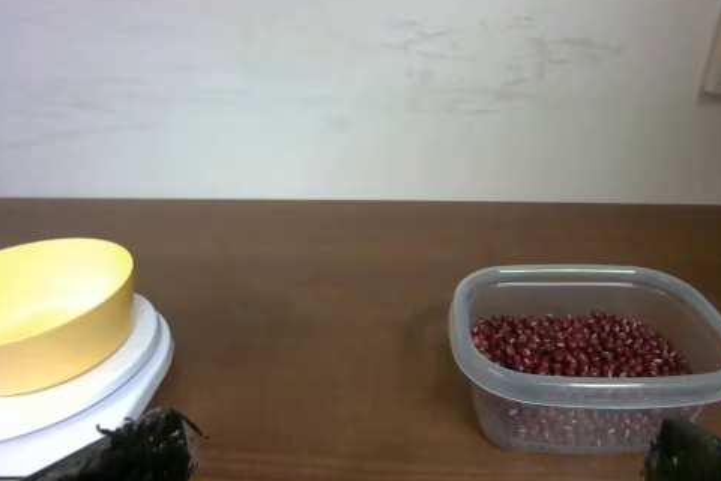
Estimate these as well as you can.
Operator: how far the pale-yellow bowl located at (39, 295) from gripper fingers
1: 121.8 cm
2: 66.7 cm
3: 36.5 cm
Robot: 3
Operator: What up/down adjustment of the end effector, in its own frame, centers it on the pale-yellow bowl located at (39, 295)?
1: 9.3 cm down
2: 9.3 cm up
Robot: 1
